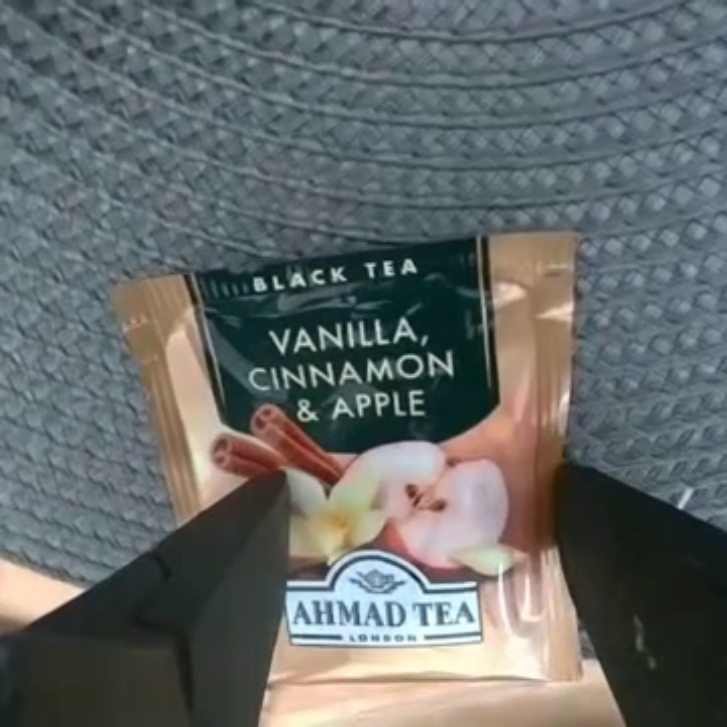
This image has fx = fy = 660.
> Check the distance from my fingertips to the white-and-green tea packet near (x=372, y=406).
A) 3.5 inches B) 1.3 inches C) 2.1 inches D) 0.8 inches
D
